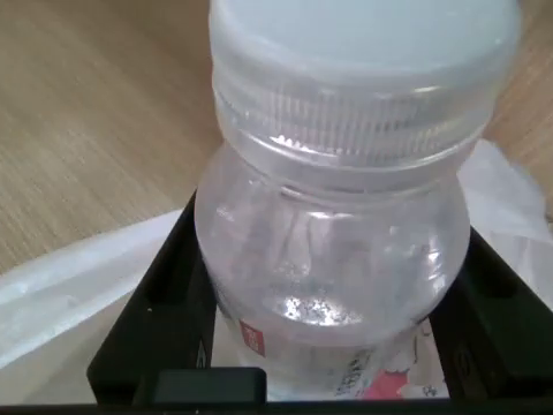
For this image, determine the depth of point (206, 73).
Answer:
40.0cm
Distance from point (24, 46) to point (206, 73)?
Answer:
17.7cm
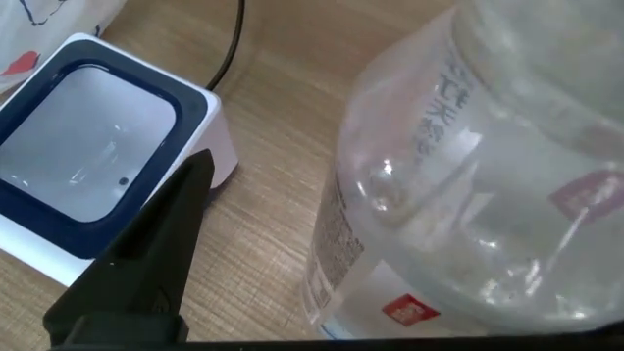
For this image, determine the depth of point (247, 266).
Answer:
18.7cm
Distance from point (295, 24) to point (196, 17)?
Answer:
8.1cm
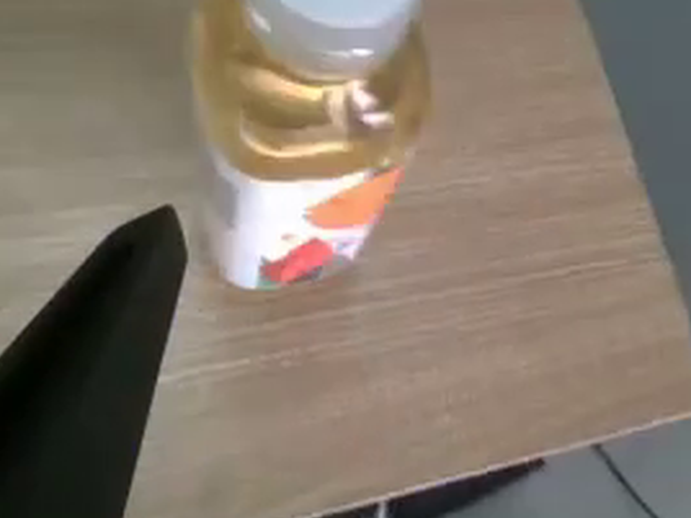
For this image, determine the depth of point (413, 310).
Answer:
34.9cm
Distance from point (223, 101) to point (212, 387)?
Answer:
14.5cm
